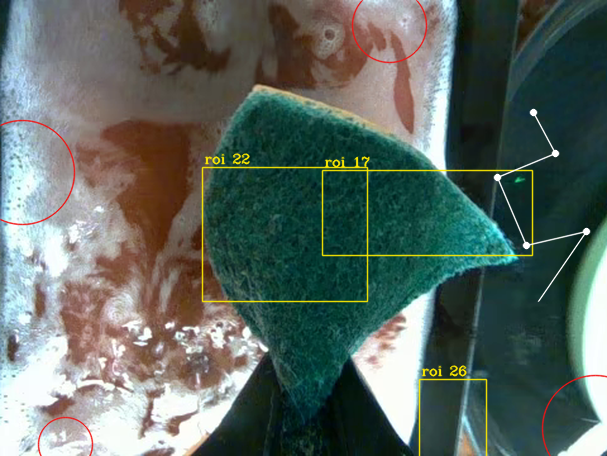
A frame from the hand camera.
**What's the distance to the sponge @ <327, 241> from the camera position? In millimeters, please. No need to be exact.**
That's 84 millimeters.

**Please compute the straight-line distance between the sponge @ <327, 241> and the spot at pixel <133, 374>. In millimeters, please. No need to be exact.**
I'd say 119 millimeters.

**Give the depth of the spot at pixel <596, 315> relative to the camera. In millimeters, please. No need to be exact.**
Looks like 231 millimeters.

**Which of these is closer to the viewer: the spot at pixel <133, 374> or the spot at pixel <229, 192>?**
The spot at pixel <229, 192>, by the look of it.

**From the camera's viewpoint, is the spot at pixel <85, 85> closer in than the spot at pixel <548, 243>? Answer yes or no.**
Yes.

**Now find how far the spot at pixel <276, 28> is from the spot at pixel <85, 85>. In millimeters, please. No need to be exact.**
Around 75 millimeters, point to point.

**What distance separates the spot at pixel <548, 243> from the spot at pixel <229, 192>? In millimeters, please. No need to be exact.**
Roughly 198 millimeters in a straight line.

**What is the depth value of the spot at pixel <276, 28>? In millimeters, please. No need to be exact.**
I'd say 163 millimeters.

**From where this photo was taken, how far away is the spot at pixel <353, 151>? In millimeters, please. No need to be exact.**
The spot at pixel <353, 151> sits about 81 millimeters away.

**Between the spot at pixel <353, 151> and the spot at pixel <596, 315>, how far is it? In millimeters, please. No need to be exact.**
roughly 227 millimeters

